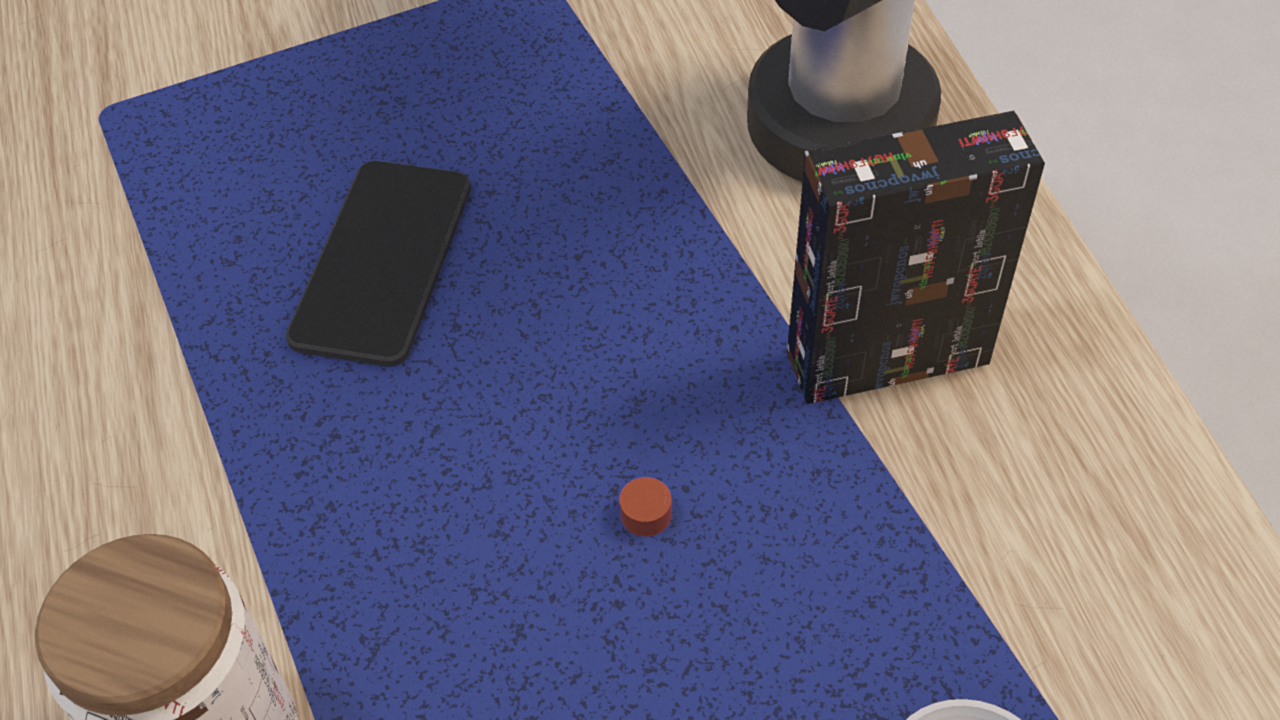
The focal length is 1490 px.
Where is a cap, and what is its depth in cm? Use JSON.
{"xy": [645, 506], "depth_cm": 73.2}
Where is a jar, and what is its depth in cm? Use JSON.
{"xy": [155, 638], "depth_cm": 56.8}
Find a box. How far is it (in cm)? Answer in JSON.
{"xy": [908, 253], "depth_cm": 70.2}
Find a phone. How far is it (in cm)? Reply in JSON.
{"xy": [379, 264], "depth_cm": 83.9}
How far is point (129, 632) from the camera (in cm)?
57.0
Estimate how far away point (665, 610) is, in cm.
71.4
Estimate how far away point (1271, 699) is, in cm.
68.1
